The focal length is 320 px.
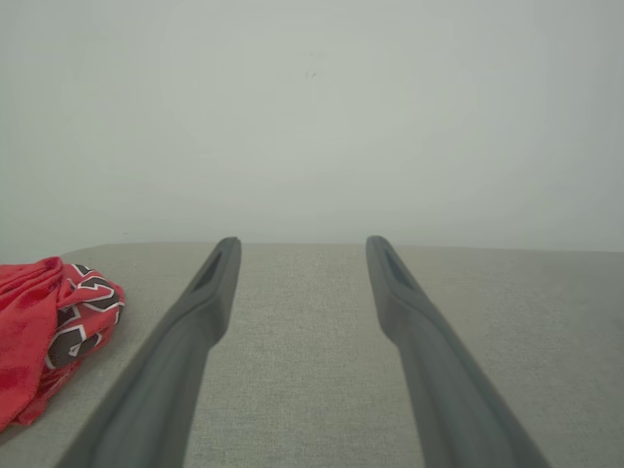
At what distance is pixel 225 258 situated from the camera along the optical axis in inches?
3.62

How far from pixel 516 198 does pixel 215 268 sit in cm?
73.3

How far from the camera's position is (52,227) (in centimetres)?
64.4

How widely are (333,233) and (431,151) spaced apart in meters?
0.255

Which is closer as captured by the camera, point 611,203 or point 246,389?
point 246,389

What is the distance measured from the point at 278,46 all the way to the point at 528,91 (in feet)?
1.526

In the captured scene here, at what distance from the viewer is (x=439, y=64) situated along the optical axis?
544 mm

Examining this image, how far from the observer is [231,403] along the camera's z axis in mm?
245

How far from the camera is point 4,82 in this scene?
0.523 metres

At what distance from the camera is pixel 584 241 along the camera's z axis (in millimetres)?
706

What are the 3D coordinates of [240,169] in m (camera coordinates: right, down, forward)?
(-0.139, -0.124, 0.608)

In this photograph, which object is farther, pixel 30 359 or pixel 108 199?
pixel 108 199

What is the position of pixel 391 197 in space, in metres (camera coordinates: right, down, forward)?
(0.161, -0.075, 0.644)

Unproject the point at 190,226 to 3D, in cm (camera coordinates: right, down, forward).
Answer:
(-25.0, -1.6, 65.4)

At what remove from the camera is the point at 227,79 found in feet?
1.774

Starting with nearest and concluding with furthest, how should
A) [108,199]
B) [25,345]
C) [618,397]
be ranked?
[25,345]
[618,397]
[108,199]

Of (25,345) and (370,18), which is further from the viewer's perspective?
(370,18)

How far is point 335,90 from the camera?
0.555 m

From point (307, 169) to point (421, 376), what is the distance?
0.570 m

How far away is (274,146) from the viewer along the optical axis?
59.2cm

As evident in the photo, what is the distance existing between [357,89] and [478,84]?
8.78 inches

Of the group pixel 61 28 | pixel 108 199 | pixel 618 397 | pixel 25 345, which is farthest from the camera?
pixel 108 199

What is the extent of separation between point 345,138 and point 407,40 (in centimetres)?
19.3
